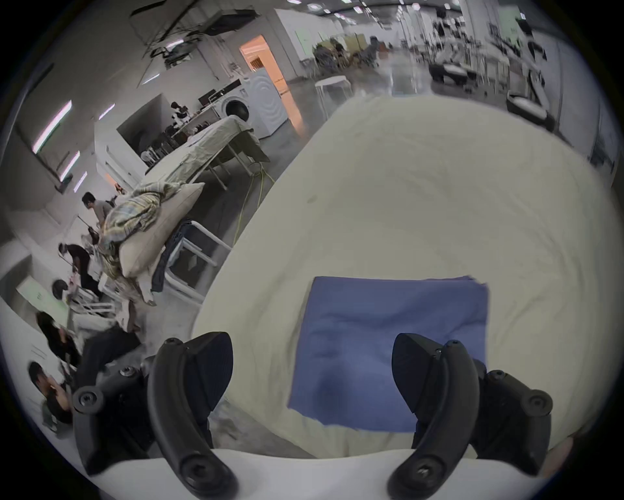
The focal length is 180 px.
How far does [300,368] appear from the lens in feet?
0.627

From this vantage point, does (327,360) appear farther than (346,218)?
No

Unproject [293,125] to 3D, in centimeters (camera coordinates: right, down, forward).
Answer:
(-24.0, -159.8, 201.1)

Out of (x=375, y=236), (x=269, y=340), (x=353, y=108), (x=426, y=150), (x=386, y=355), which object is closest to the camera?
(x=386, y=355)

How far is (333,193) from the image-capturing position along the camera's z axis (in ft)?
1.232

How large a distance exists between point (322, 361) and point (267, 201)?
37.4 centimetres

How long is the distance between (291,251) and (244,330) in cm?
15.9

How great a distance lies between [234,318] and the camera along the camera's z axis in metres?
0.291

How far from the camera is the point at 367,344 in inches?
7.25

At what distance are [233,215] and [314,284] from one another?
1331mm

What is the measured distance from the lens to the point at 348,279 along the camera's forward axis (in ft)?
0.782

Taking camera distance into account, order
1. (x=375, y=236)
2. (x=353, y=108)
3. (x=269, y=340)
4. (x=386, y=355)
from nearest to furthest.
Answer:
(x=386, y=355)
(x=269, y=340)
(x=375, y=236)
(x=353, y=108)

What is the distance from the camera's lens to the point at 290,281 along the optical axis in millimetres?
296

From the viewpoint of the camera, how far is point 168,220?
51.4 cm

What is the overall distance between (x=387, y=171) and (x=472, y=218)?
0.664 ft

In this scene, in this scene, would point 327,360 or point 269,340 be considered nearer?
point 327,360

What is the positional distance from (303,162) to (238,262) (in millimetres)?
329

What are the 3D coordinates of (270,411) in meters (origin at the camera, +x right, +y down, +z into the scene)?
(-0.057, 0.221, 0.186)

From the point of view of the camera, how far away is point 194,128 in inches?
81.88

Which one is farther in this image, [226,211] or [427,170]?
[226,211]

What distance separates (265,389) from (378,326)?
0.583 ft

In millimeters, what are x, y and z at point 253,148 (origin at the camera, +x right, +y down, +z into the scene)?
(-484, -851, 1342)

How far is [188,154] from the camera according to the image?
87.6cm
